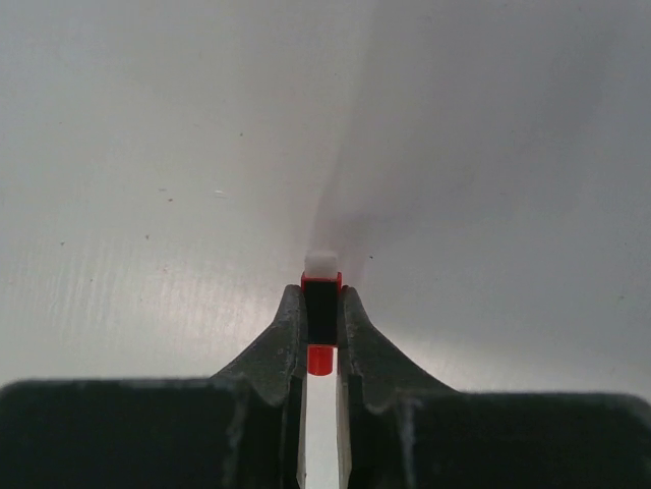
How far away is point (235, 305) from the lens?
6.83 inches

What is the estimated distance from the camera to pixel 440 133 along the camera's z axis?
15.0cm

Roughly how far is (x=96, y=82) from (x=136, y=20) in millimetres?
27

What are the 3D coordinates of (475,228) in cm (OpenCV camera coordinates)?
(5.3, -0.6, 15.5)

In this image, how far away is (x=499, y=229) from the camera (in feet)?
0.504

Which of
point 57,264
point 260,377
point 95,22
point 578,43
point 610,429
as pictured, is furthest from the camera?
point 57,264

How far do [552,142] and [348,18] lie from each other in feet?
0.262

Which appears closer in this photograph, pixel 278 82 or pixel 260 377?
pixel 260 377

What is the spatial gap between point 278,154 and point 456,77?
0.218ft

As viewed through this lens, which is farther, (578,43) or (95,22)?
(95,22)

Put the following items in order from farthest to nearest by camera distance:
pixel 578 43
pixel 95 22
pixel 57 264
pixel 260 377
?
pixel 57 264 → pixel 95 22 → pixel 578 43 → pixel 260 377

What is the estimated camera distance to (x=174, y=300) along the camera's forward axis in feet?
0.580

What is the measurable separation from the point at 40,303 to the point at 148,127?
0.296 ft

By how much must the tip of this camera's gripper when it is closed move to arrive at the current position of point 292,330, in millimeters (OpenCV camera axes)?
(-8, 3, -47)

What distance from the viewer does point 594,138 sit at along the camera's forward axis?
14.3 cm

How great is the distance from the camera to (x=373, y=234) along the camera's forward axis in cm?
16.0

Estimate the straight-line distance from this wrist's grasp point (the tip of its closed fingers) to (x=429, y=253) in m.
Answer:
0.041

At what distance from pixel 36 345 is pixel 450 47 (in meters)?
0.205

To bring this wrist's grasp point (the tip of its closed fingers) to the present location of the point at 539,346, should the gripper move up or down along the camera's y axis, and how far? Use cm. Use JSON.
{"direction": "down", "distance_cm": 2.1}

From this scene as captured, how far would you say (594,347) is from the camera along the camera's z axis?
15.7cm

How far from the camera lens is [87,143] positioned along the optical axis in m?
0.168

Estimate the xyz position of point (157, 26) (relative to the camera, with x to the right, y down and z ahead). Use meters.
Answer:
(-0.060, -0.077, 0.156)

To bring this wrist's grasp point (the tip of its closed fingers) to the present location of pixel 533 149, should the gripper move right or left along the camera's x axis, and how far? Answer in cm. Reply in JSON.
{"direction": "right", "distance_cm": 7.0}

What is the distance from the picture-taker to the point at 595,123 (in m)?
0.142

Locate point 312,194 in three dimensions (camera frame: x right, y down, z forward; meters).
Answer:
(-0.005, -0.018, 0.160)

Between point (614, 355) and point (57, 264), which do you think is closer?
point (614, 355)

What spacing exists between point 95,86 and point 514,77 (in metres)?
0.149
